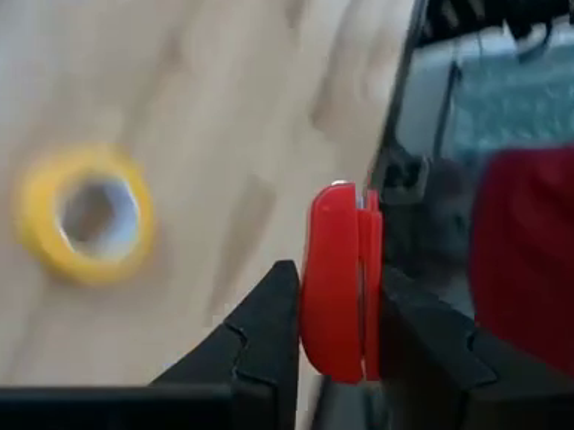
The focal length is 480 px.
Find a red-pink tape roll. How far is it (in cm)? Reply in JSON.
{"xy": [339, 299], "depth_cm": 9.2}
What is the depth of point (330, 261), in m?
0.095
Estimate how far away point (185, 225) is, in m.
0.302
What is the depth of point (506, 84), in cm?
257.6
